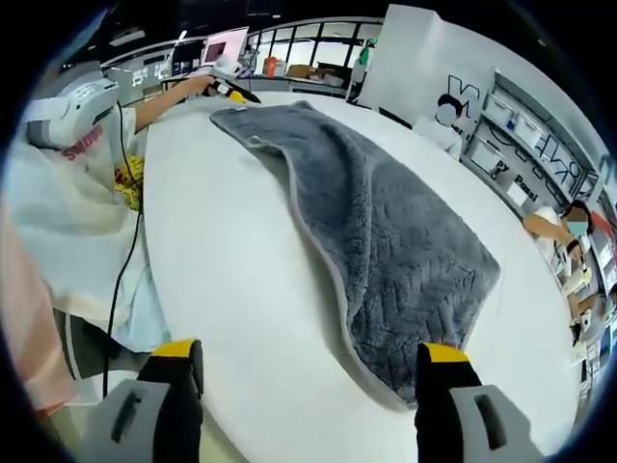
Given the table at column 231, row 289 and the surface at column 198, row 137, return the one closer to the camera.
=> the table at column 231, row 289
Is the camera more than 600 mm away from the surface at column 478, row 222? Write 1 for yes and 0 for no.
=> 0
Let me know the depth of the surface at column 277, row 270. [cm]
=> 16.9 cm
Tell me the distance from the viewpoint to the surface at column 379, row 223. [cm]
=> 22.4 cm
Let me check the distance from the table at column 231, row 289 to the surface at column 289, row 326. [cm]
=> 5.3 cm
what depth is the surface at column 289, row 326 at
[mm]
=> 140 mm
